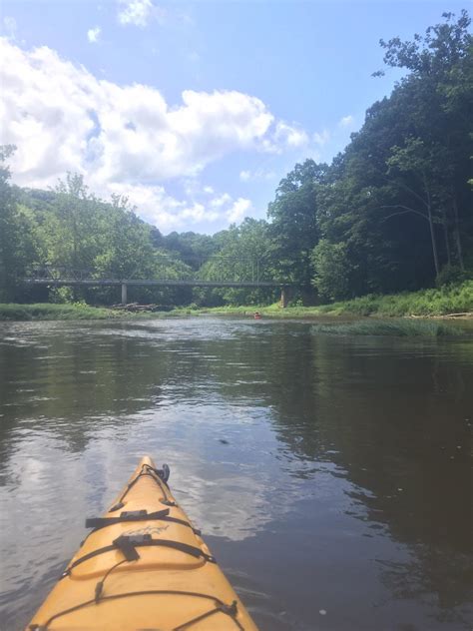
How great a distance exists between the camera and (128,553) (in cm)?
273

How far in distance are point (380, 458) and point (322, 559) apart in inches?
97.1

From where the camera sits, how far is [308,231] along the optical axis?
67.1 m

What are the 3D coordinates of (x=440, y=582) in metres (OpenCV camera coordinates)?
(1.43, 1.87, 3.37)

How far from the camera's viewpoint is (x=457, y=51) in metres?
38.3

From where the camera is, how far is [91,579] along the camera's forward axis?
260 cm

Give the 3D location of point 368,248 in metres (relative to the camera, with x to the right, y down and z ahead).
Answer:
(12.75, -6.49, 46.47)

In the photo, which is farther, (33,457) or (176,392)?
(176,392)

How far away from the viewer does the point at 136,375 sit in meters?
12.1

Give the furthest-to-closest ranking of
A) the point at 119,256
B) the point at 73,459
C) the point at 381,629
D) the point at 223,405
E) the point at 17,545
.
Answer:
the point at 119,256 → the point at 223,405 → the point at 73,459 → the point at 17,545 → the point at 381,629

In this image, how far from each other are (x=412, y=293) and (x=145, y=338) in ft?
88.4

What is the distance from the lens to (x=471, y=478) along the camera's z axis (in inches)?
204

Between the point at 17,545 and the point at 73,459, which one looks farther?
the point at 73,459

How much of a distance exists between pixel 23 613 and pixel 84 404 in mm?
5965

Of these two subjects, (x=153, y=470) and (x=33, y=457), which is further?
(x=33, y=457)

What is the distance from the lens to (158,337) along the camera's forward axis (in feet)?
78.3

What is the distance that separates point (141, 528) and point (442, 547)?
2.42 metres

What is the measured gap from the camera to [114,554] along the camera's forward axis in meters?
2.78

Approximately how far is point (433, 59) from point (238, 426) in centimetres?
4128

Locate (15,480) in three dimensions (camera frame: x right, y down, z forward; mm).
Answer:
(-2395, 1789, 5223)

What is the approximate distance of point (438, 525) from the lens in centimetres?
420

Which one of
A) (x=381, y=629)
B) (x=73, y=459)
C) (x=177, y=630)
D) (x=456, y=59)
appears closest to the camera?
(x=177, y=630)

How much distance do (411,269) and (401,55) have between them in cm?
1831
